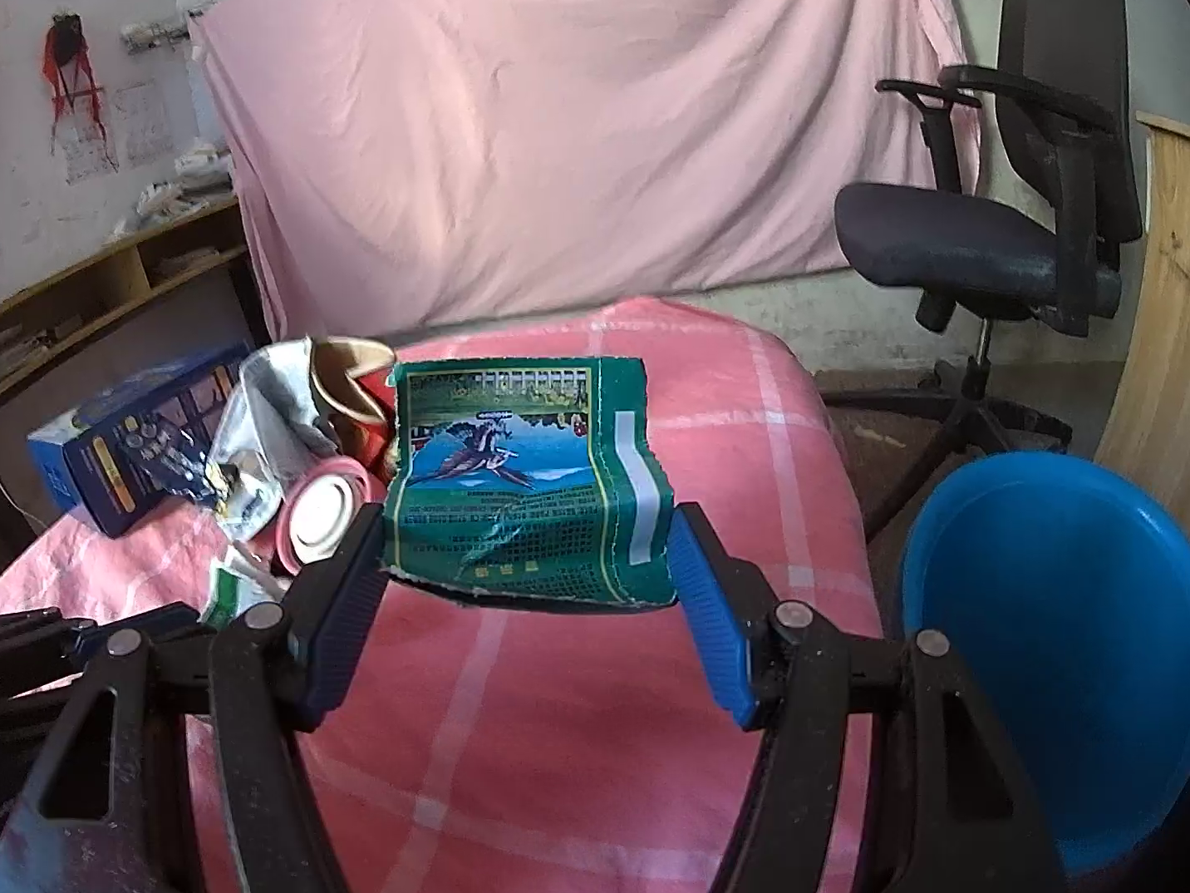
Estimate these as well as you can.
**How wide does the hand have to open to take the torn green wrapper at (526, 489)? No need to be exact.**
About 0.06 m

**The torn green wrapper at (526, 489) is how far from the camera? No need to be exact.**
About 0.11 m

